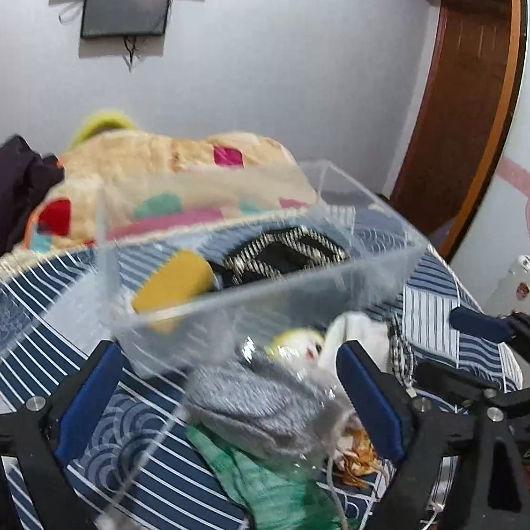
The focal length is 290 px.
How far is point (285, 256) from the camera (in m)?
0.247
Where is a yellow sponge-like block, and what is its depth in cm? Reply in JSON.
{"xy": [174, 286], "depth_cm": 20.2}
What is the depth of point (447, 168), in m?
1.561
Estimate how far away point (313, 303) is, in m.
0.194
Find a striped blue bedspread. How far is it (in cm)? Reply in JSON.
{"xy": [51, 300], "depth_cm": 22.7}
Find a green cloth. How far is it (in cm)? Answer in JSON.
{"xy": [277, 492], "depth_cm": 11.1}
